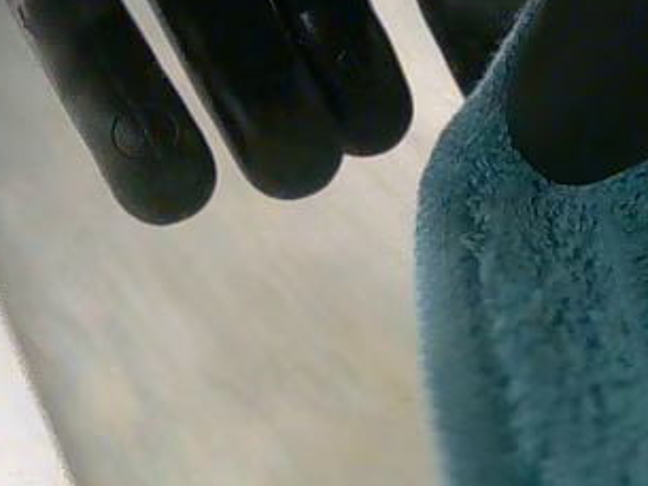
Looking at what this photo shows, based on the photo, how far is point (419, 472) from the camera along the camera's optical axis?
0.594 meters

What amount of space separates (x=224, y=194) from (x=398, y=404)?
285mm

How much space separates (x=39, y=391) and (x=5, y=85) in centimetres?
41.9

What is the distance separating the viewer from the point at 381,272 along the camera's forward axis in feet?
2.244

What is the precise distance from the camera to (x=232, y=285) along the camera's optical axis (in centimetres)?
74.5

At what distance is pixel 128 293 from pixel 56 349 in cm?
8.5

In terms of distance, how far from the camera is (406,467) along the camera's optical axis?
1.969 ft

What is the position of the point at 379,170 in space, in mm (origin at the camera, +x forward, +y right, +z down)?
(732, 50, -64)

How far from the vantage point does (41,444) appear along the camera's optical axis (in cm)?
72.0

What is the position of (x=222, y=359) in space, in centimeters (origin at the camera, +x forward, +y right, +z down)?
(71.3, -8.4, 9.7)

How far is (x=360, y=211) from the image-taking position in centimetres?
72.1

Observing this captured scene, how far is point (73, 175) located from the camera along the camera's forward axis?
90.0cm

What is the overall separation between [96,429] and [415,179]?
34.7cm

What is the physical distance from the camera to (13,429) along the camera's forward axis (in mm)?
703

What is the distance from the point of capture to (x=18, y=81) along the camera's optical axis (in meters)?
1.011

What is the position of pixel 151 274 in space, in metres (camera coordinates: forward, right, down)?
(0.791, -0.158, 0.029)
